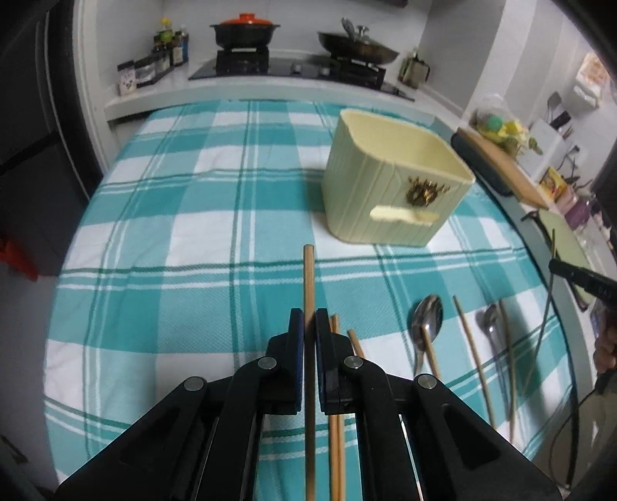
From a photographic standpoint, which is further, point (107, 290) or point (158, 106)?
point (158, 106)

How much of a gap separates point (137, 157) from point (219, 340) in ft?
1.25

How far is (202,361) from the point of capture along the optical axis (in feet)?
0.61

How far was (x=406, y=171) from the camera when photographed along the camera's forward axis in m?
0.20

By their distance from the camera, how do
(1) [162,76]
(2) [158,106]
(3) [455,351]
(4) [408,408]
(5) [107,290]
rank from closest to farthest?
(4) [408,408] → (5) [107,290] → (3) [455,351] → (2) [158,106] → (1) [162,76]

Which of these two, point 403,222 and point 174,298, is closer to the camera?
point 174,298

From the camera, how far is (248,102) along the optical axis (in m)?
0.51

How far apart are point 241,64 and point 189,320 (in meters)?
0.79

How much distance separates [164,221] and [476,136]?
0.81m

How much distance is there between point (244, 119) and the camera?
0.45m

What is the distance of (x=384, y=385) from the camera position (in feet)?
0.21

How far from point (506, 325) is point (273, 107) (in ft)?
2.14

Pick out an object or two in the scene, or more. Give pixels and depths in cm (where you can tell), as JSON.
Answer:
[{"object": "wooden chopstick", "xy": [308, 278], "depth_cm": 13.4}, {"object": "teal checked cloth", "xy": [192, 215], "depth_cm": 27.6}, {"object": "cream ribbed utensil holder", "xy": [393, 173], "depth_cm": 20.4}, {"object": "red-lidded pot", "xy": [245, 29]}]

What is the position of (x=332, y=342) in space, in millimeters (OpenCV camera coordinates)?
(10, 35, 92)

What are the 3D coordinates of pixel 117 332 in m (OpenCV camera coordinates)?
(-0.193, 0.078, 0.177)

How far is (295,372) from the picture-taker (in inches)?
2.95

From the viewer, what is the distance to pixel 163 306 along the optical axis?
0.675ft

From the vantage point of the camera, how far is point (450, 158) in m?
0.26
